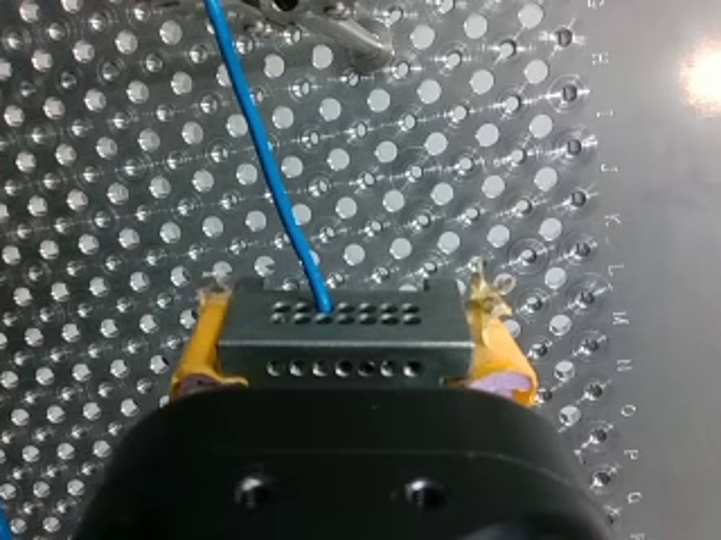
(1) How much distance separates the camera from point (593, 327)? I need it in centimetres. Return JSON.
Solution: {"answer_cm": 28.0}
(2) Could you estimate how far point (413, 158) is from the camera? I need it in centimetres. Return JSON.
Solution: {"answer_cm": 27.5}
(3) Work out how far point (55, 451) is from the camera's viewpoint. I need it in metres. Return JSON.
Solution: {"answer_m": 0.335}
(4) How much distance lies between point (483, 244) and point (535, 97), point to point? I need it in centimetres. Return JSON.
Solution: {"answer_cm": 6.0}
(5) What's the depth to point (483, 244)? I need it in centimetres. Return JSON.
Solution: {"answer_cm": 27.9}
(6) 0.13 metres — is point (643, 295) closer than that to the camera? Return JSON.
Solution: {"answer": false}
